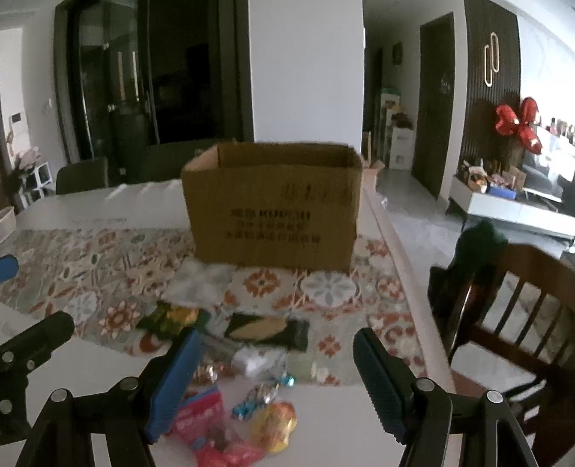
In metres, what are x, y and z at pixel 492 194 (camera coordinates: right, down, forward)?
(1.692, -0.367, 1.693)

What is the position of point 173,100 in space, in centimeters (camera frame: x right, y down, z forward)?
(-72.2, -88.2, 145.4)

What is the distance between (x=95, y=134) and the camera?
152.6 cm

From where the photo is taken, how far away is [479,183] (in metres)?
1.67

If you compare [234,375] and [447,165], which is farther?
[447,165]

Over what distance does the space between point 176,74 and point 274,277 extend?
5.355ft

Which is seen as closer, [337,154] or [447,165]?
[337,154]

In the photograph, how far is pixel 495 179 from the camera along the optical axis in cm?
172.8

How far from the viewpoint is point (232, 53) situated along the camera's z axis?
125.7 centimetres

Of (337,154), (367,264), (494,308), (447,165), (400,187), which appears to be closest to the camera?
(367,264)

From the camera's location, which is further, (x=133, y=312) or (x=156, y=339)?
(x=133, y=312)

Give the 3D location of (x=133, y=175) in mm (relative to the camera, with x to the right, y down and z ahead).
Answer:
(-1135, -459, 1705)

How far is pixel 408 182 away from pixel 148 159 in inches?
114.38

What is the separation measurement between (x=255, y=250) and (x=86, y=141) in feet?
6.69

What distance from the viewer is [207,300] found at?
323mm

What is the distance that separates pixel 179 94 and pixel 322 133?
0.94 metres

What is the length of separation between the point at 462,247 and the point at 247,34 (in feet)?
4.54

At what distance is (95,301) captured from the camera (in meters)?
0.31

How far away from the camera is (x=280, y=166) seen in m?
0.30

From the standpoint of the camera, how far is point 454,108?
1940 mm

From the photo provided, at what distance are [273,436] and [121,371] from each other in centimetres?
18.3

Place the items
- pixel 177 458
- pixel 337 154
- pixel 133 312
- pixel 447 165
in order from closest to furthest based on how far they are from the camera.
pixel 177 458, pixel 133 312, pixel 337 154, pixel 447 165

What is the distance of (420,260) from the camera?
5.269 ft
